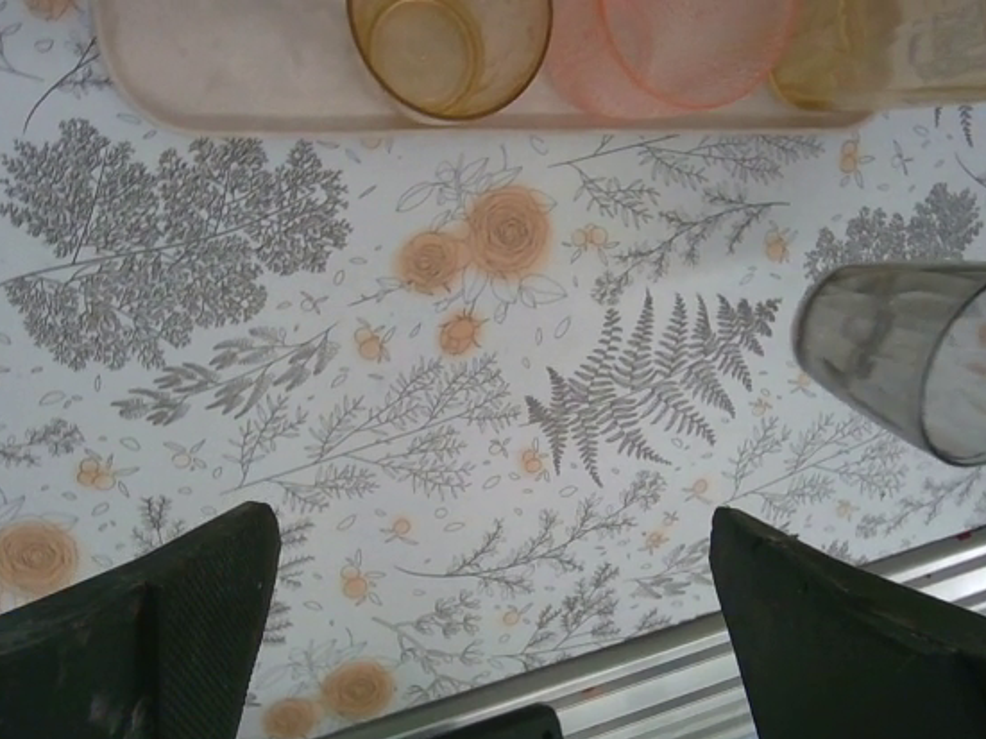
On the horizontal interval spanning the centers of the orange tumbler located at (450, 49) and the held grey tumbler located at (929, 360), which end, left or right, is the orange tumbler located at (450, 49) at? Left
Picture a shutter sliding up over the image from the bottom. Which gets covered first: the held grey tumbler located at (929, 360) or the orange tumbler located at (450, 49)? The held grey tumbler
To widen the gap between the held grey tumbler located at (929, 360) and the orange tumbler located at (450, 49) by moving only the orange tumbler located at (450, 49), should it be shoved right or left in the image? Left
